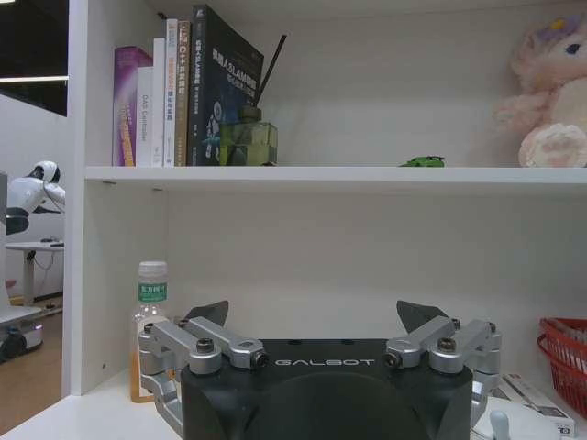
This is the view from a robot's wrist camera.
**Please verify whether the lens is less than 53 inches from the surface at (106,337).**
Yes.

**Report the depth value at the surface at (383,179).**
17.8 inches.

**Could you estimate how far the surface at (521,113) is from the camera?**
21.4 inches.

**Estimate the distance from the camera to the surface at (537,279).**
25.1 inches.

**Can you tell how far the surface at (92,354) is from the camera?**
22.0 inches.

